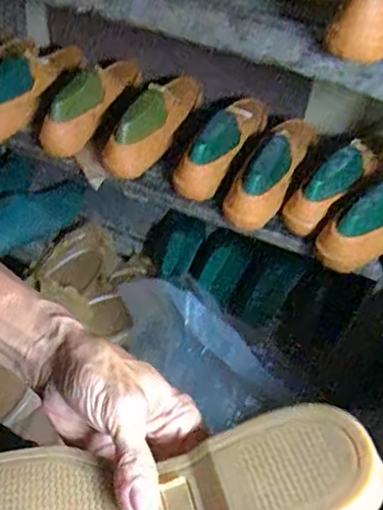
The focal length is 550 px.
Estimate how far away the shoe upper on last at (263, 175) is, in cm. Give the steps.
Opposite edges: (294, 119), (239, 230)
Physical span ≈ 19.7 cm
Apparent span = √((294 - 239)² + (230 - 119)²) = 124 px
Distance = focal length · physical span / apparent span = 550 · 19.7 / 124 = 87.4 cm
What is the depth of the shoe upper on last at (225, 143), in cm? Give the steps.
Opposite edges: (254, 98), (181, 196)
Physical span ≈ 20.3 cm
Apparent span = √((254 - 181)² + (196 - 98)²) = 122 px
Distance = focal length · physical span / apparent span = 550 · 20.3 / 122 = 91.5 cm
